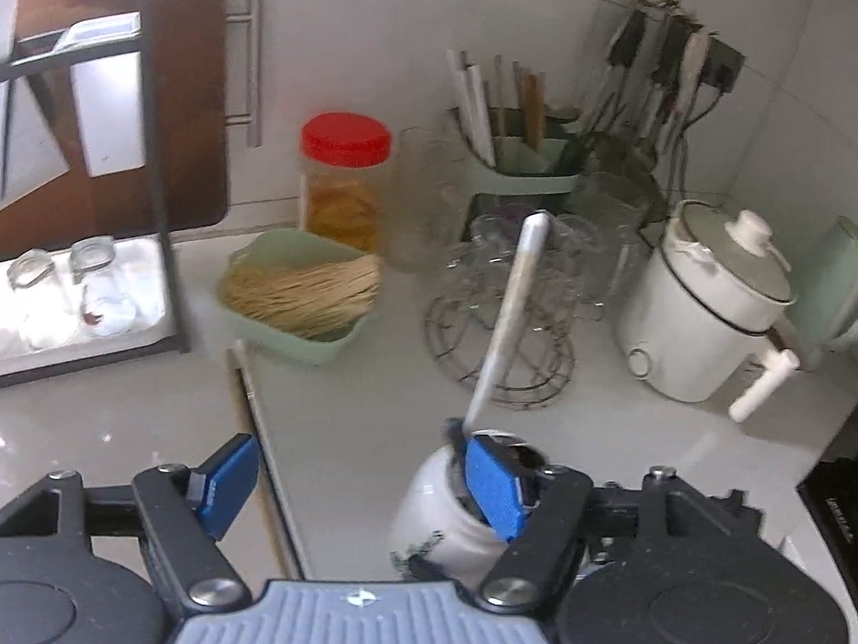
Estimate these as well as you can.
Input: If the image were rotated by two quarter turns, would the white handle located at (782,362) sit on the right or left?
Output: Left.
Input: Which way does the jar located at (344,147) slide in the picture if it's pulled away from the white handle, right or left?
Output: Left.
